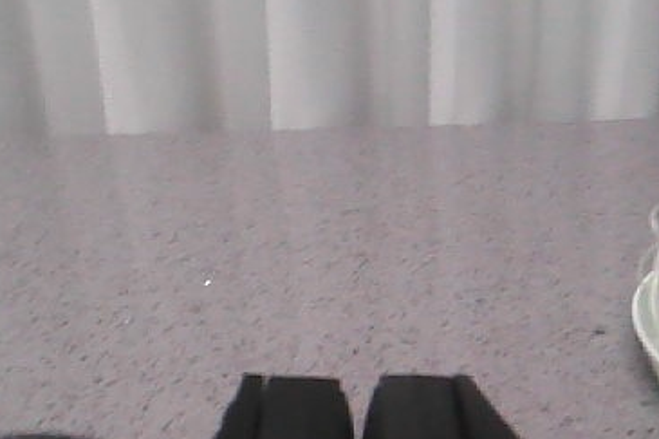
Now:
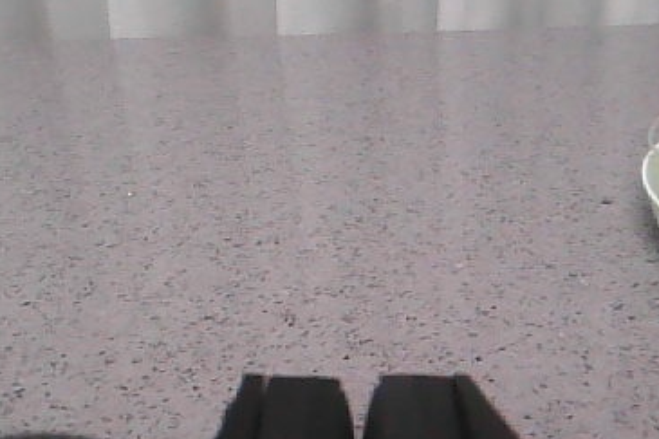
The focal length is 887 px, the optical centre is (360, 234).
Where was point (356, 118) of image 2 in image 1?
[351, 229]
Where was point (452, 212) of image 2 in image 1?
[447, 343]
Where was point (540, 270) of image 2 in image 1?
[536, 413]
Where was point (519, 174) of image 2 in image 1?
[512, 297]
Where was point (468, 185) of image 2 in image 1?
[462, 310]
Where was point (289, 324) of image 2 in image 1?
out of view
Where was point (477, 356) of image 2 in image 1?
out of view
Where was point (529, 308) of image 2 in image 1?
out of view
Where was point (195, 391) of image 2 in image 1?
out of view
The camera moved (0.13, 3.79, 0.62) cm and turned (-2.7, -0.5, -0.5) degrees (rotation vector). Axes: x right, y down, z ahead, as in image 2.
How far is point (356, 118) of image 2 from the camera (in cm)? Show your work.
Match in image 1: (351, 229)
Lens distortion: small
With the camera's turn undone = (351, 229) rotated by (2.7, 0.5, 0.5) degrees = (359, 187)
Disparity in y = 187 - 118 = 69 px
Pixels from centre = 187 - 234 = -47 px
Depth = (focal length × move down - pixels from centre × move ahead) / disparity = (887 × 3.79 - (-47) × 0.62) / 69 = (3361.73 - (-29.14)) / 69 = 3390.87 / 69 = 49.1 cm
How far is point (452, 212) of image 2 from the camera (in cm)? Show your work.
Match in image 1: (447, 343)
Lens distortion: small
With the camera's turn undone = (447, 343) rotated by (2.7, 0.5, 0.5) degrees = (454, 302)
Disparity in y = 302 - 212 = 90 px
Pixels from centre = 302 - 234 = 68 px
Depth = (focal length × move down - pixels from centre × move ahead) / disparity = (887 × 3.79 - 68 × 0.62) / 90 = (3361.73 - 42.16) / 90 = 3319.57 / 90 = 36.9 cm
